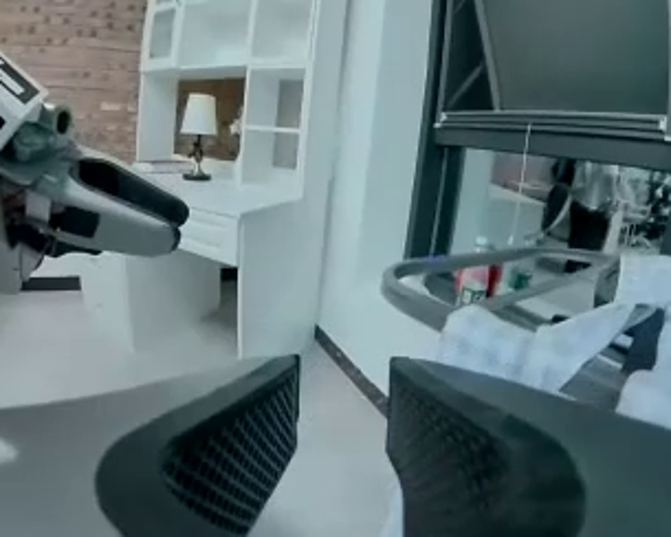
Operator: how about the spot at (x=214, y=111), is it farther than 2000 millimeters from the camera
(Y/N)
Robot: N.
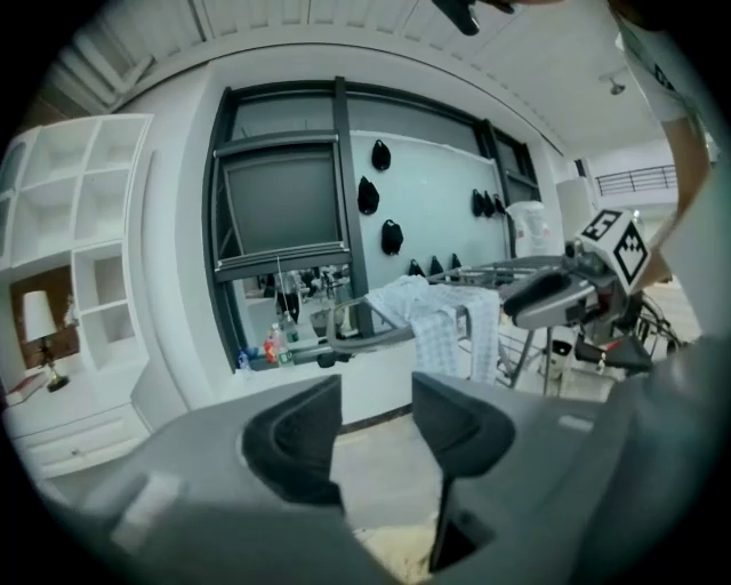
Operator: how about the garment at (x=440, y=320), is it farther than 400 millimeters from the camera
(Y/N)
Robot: N.
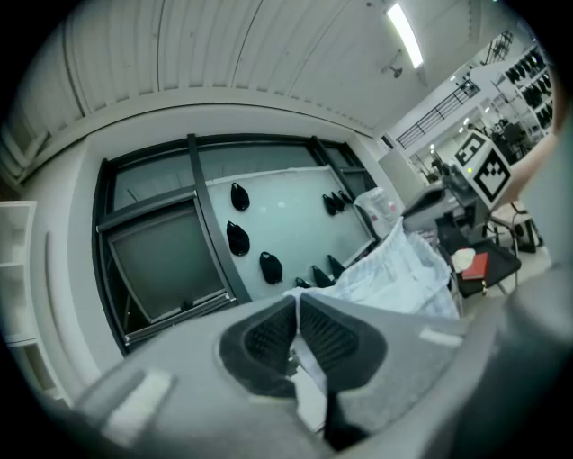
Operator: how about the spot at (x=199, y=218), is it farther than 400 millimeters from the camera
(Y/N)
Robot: Y.
